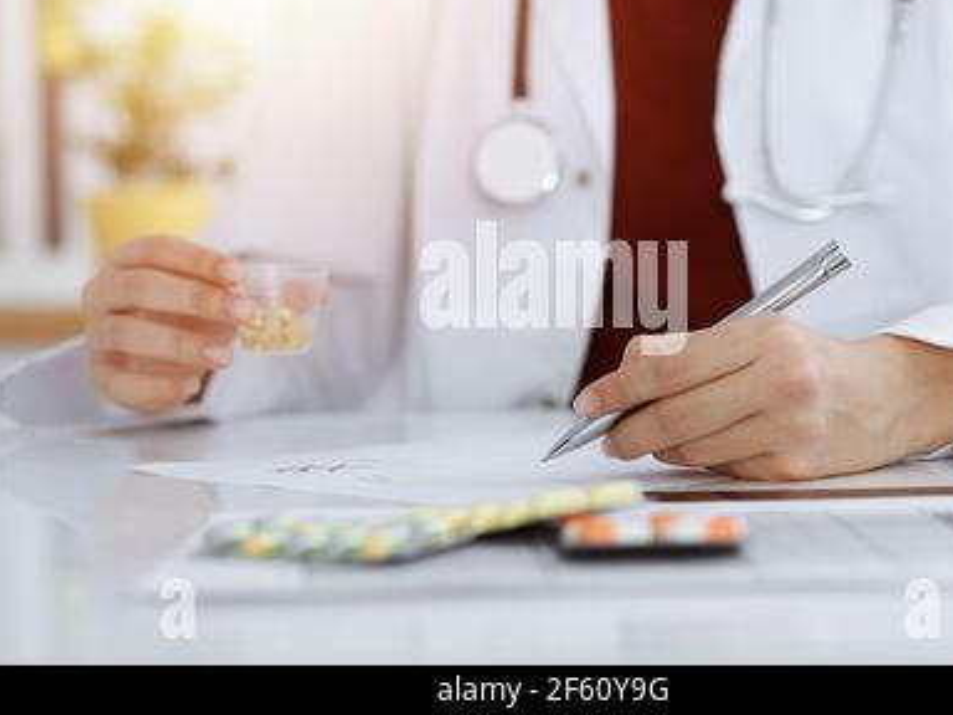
closer: the white paper form at (425, 472) or the stethoscope chest piece ... white paper form
the silver pen at (753, 309) camera distance (meters) ... 0.960
object width the stethoscope chest piece (meters) ... 0.044
the silver pen at (753, 309) longest visible dimension (meters) ... 0.134
